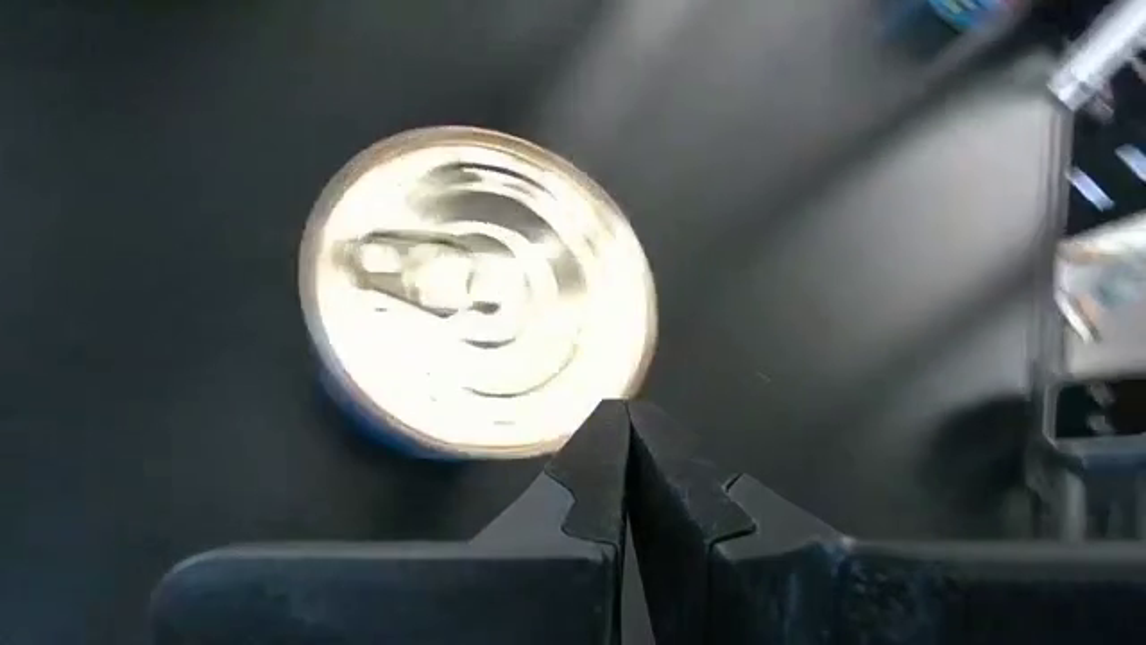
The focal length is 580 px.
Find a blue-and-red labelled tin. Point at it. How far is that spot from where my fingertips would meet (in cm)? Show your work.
Where the fingertips would meet: at (630, 429), depth ~ 11.0 cm
Blue-and-red labelled tin: at (475, 276), depth ~ 13.0 cm
Ahead = object depth - fingertip depth = 13.0 - 11.0 = 2.0 cm
Right of the fingertips ~ -3.3 cm
Down from the fingertips ~ -3.1 cm
Distance = sqrt(ahead**2 + right**2 + down**2) = sqrt(2.0**2 + (-3.3)**2 + (-3.1)**2) = 4.9 cm
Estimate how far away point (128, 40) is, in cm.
16.0
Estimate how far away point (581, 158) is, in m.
0.22
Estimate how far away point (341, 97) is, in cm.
18.3
